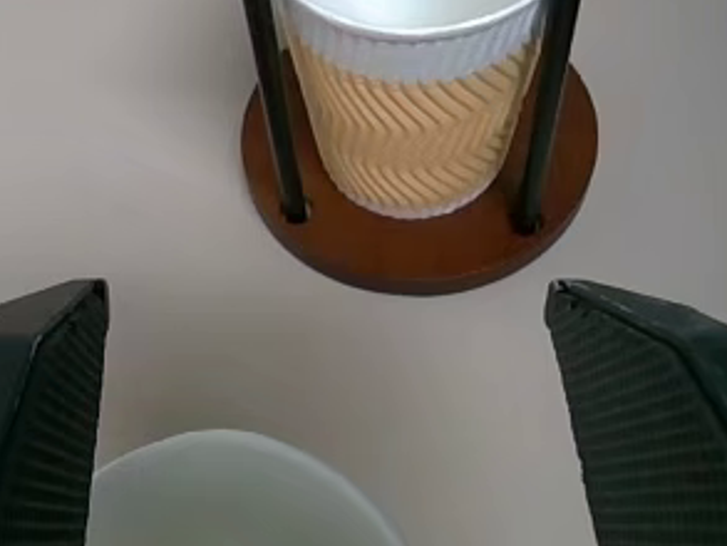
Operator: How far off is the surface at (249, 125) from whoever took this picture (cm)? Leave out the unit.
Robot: 30.2
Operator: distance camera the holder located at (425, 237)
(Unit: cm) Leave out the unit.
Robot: 28.0
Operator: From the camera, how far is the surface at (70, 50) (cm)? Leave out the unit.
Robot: 32.9
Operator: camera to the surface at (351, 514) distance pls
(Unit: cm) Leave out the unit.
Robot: 17.7
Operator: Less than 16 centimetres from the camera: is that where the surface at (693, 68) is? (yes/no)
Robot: No
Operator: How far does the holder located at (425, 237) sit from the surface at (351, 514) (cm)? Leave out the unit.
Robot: 11.7
